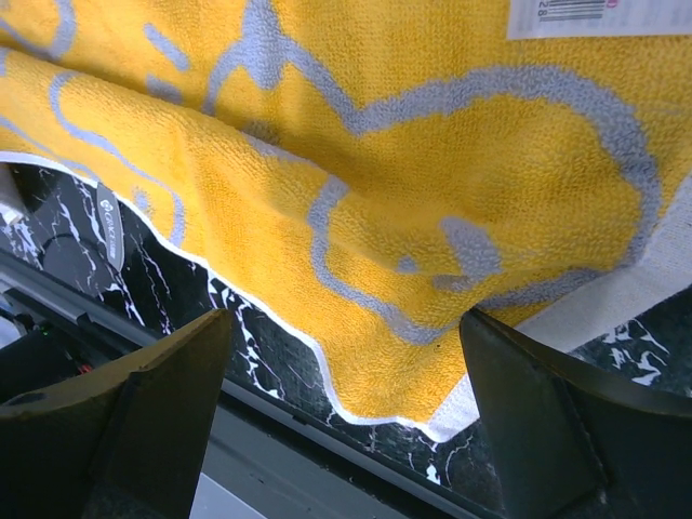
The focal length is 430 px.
<question>How far back from pixel (588,24) is pixel (363,277) along the optical axis? Give it in millimeters. Format: JSON</question>
<answer>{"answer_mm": 62}</answer>
<question>Estimate the distance between the camera and pixel (527,253). Give it in millimeters. Format: JSON</question>
<answer>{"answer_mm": 115}</answer>
<question>Estimate how far from the lens pixel (30,335) is. Give it in millimeters. Format: JSON</question>
<answer>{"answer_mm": 384}</answer>
<question>is pixel (428,418) closer than 200 mm to the camera
Format: JSON</question>
<answer>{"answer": true}</answer>
